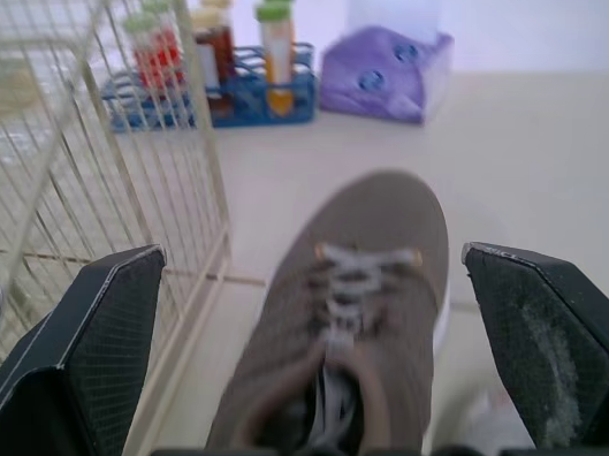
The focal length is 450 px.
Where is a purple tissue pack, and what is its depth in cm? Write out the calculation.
Location: (379, 74)
Edge pixels: (380, 117), (391, 31)
Apparent size = √((391 - 380)² + (117 - 31)²) = 87 px
True size ≈ 8.0 cm
Depth = focal length · true size / apparent size = 450 · 8.0 / 87 = 41.4 cm
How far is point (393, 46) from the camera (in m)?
0.423
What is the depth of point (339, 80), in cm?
43.0
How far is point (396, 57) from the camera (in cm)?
42.6
